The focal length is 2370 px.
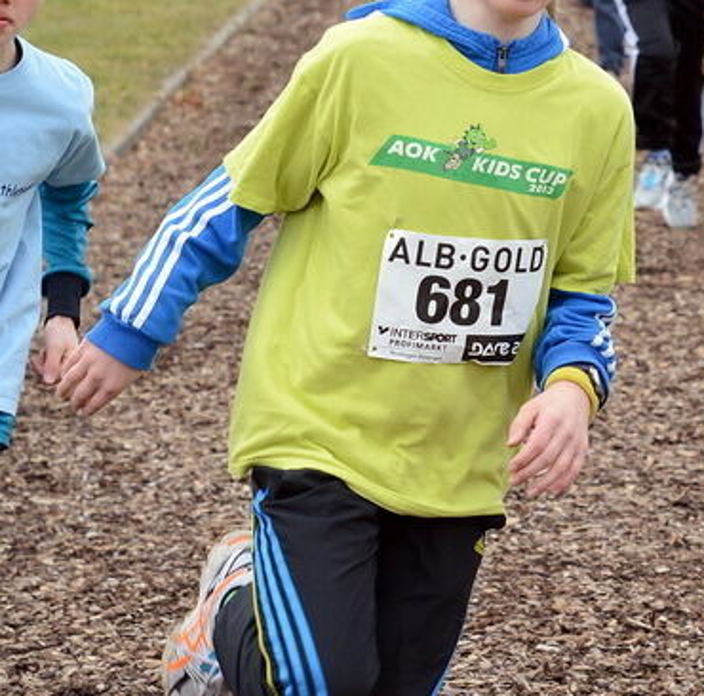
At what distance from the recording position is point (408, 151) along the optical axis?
12.7ft

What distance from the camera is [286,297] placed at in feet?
13.1

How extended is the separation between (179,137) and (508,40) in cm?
859

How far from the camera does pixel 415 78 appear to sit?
12.7ft

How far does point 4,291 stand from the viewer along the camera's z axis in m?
4.52

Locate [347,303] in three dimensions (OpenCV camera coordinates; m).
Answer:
(-0.01, -0.07, 3.90)

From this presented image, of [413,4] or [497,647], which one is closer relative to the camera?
[413,4]

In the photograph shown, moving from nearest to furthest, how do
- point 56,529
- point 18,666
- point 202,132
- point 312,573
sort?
point 312,573
point 18,666
point 56,529
point 202,132

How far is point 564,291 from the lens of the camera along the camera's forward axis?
4049 mm

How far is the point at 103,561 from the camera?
6.43m

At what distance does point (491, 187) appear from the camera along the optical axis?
3887 mm

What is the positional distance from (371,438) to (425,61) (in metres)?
0.63

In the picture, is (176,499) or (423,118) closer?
(423,118)

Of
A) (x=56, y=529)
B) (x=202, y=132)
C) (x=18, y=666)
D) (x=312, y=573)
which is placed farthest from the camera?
(x=202, y=132)

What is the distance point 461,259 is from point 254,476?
510 mm

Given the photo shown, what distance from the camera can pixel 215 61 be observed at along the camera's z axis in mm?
14525

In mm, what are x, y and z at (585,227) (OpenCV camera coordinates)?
(401, -208, 4053)

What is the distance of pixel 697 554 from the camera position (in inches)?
254

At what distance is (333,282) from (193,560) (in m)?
2.66

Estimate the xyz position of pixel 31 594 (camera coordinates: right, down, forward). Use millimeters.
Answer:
(-826, 636, 6169)

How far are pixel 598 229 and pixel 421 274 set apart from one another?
36 centimetres

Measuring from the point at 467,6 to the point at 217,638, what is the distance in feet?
3.75

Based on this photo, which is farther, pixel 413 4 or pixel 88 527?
pixel 88 527
